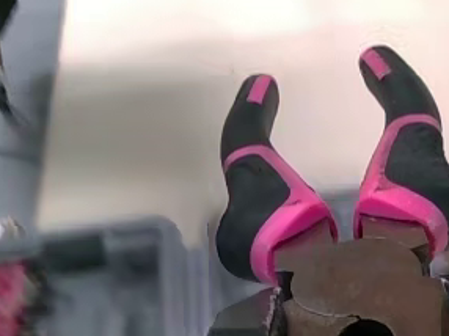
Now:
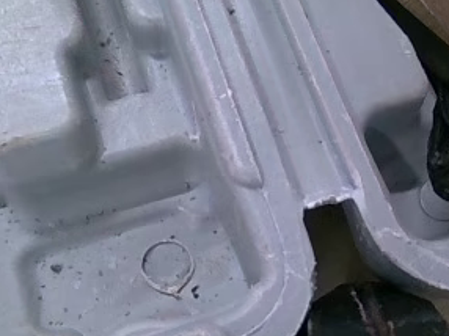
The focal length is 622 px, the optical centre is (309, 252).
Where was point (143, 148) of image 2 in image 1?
out of view
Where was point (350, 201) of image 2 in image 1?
out of view
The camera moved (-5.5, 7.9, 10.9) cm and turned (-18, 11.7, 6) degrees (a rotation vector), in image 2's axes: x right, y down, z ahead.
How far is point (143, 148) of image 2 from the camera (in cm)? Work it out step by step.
Match in image 1: out of view, so can't triangulate
Depth ≈ 9.2 cm
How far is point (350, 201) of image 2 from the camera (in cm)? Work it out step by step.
Match in image 1: out of view, so can't triangulate
Depth ≈ 8.7 cm
